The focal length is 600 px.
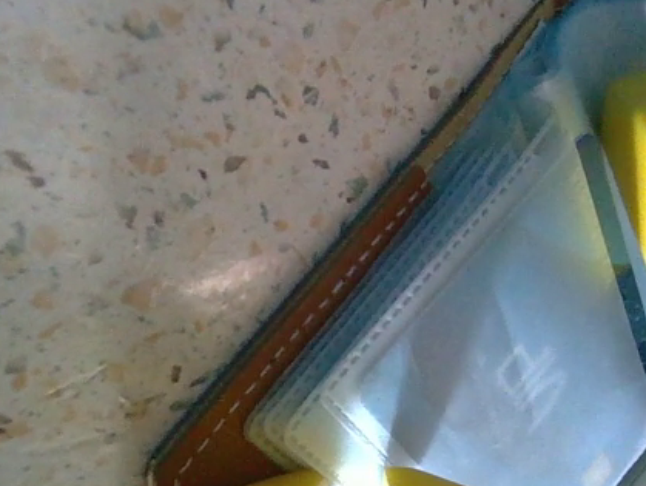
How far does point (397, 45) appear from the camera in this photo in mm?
85

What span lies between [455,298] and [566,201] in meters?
0.032

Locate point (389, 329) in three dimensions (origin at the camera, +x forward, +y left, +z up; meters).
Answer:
(0.086, -0.010, -0.012)

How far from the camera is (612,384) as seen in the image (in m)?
0.135

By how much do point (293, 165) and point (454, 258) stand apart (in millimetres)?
29

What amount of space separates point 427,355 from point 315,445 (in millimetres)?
23

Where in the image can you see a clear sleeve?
(495, 371)

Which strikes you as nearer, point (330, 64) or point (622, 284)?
point (330, 64)

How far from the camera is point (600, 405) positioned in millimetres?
134

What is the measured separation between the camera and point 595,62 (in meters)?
0.110

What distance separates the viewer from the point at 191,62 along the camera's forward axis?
6.7 centimetres

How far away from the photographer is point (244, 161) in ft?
0.241

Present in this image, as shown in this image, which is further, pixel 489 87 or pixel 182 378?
pixel 489 87

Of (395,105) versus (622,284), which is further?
(622,284)

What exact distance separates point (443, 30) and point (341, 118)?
23 millimetres

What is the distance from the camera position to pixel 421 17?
0.087 m

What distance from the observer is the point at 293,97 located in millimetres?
76

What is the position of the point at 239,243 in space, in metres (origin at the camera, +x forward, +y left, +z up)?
(0.076, 0.010, 0.000)
